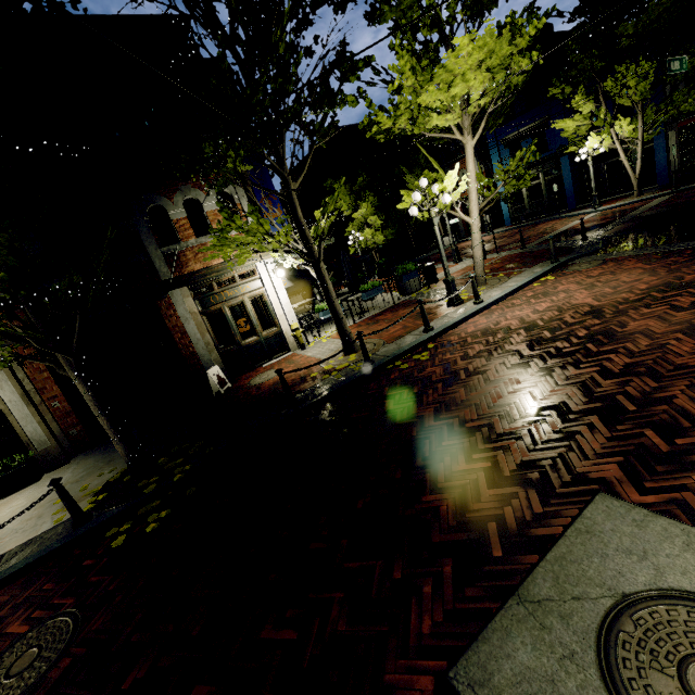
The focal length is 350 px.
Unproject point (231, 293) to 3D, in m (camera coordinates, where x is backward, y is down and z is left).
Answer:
(-11.03, -1.71, 3.67)

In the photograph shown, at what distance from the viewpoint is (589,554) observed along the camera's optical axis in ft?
8.79

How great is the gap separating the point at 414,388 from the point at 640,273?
251 inches

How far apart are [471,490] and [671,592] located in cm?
163

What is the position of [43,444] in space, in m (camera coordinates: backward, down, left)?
(-8.53, 2.39, 7.45)

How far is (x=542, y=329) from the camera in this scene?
700 centimetres

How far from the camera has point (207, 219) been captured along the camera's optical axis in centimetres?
1049

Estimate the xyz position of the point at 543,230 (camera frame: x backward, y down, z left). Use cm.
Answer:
(-2005, -673, -1131)

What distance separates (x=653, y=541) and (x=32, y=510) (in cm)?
953

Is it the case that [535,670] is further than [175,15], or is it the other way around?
[175,15]

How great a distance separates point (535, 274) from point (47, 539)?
12886 millimetres

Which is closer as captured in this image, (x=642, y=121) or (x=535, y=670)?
(x=535, y=670)

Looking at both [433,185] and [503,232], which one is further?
[503,232]

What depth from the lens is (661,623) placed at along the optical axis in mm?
2154

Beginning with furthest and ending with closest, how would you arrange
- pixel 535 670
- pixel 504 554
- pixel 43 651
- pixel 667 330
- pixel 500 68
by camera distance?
pixel 500 68 → pixel 667 330 → pixel 43 651 → pixel 504 554 → pixel 535 670

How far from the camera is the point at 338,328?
363 inches

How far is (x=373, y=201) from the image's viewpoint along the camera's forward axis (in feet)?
85.2

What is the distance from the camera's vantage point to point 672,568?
2.41 m

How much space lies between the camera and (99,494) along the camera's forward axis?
6.34 meters

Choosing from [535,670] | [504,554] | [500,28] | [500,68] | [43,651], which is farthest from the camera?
[500,28]

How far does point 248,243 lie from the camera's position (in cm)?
768

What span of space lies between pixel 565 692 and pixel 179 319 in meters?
10.6

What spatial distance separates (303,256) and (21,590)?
7.23 m
